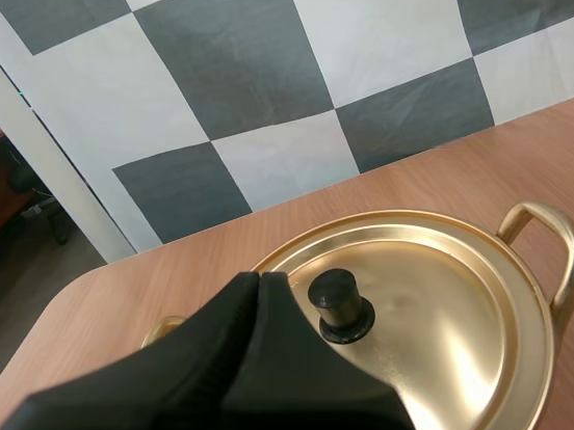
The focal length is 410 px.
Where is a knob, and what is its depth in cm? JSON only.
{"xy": [345, 312], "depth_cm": 18.0}
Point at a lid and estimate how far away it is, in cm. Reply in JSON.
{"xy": [461, 322], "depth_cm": 18.1}
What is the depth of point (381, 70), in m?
0.430
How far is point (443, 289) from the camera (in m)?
0.199
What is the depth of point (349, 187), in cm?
44.2
